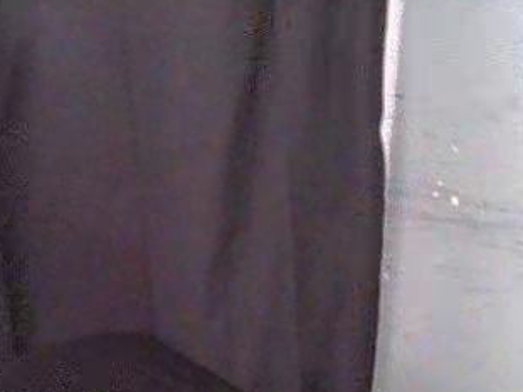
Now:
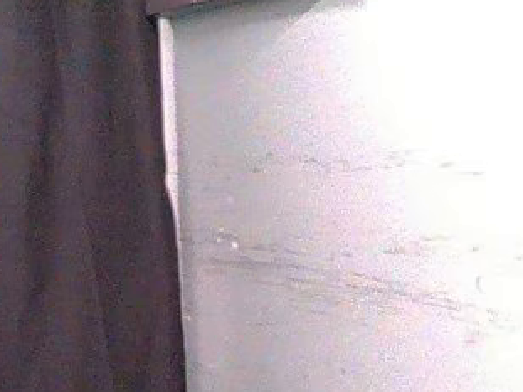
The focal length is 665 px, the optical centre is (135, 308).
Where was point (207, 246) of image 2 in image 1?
[420, 200]
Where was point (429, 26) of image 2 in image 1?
out of view
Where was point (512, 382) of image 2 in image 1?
out of view
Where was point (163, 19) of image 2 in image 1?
out of view
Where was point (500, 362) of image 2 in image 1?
out of view
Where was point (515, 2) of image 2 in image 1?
out of view
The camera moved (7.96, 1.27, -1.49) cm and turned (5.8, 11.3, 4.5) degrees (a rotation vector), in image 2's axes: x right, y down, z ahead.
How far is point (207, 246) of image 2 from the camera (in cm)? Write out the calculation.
In image 1: (420, 200)
Lens distortion: small
Without the rotation = (420, 200) rotated by (-5.8, -11.3, -4.5) degrees = (267, 257)
Parallax in x = 267 - 207 = 60 px
Pixels from centre = 267 - 135 = 132 px
Depth = (focal length * move right - pixels from centre * move ahead) / parallax = (665 * 7.96 - 132 * (-1.49)) / 60 = (5293.4 - (-196.68)) / 60 = 5490.08 / 60 = 91.5 cm
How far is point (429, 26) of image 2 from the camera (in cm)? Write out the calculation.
In image 1: out of view, so can't triangulate
Depth by eye: about 63.5 cm
